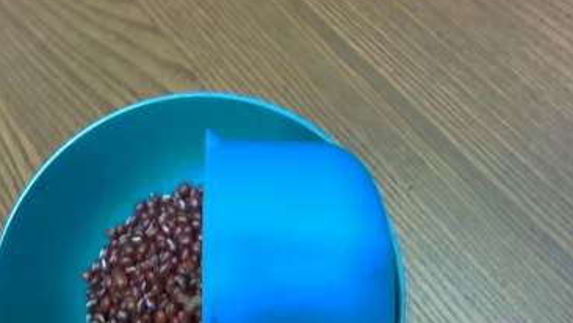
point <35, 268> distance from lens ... 8.4 in.
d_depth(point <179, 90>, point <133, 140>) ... 4.2 in.
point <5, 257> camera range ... 7.8 in.
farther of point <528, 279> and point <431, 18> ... Point <431, 18>.
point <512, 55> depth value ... 13.3 in.
